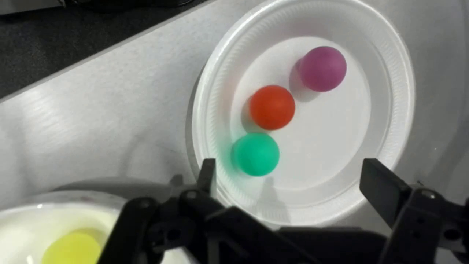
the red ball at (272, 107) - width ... 0.040 m
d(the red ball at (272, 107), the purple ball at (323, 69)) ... 0.053 m
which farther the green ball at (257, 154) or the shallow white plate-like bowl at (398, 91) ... the shallow white plate-like bowl
